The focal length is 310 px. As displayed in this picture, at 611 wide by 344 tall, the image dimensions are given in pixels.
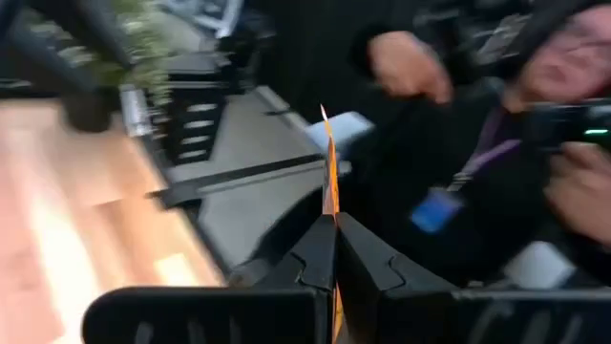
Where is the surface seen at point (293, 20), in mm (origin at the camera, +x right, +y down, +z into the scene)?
(-104, -1158, 2312)

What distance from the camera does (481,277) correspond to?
2.396ft

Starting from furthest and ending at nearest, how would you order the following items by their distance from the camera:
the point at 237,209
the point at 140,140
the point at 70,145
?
the point at 237,209 > the point at 140,140 > the point at 70,145

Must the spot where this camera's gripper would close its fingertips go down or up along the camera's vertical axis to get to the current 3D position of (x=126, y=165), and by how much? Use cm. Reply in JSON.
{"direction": "up", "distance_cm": 3.2}

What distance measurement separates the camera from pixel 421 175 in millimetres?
737

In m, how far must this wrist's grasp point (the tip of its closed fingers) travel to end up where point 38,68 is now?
0.137

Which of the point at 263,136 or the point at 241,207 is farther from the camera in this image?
the point at 263,136

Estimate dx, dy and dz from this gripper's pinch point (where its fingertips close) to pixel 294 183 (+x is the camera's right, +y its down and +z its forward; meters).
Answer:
(-0.090, 0.038, 1.815)

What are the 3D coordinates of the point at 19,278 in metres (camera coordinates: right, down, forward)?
(-0.263, 0.095, 0.280)

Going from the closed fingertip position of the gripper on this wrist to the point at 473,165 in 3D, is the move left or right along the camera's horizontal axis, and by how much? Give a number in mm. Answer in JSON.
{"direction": "right", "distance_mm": 346}

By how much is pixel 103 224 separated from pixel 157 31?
243 mm

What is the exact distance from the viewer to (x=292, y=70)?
2.452 meters

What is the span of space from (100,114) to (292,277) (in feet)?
1.565

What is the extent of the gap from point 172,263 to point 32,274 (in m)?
0.121

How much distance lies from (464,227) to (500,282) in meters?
0.164

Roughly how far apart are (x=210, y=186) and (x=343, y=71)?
3.964 ft

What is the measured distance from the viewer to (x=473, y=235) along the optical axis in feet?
2.301

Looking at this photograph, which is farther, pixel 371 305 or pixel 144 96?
pixel 144 96

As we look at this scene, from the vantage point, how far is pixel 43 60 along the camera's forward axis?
12.5 centimetres

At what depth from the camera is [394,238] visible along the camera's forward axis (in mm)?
799

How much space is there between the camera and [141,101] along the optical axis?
0.495 meters

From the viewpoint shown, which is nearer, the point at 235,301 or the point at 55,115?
the point at 235,301

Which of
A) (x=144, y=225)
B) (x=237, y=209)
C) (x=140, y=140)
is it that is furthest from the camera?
(x=237, y=209)

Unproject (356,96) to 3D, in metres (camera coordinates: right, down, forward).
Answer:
(0.339, -0.535, 2.128)

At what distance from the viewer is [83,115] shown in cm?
41.9

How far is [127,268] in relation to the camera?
0.324 m

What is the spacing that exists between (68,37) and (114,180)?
294mm
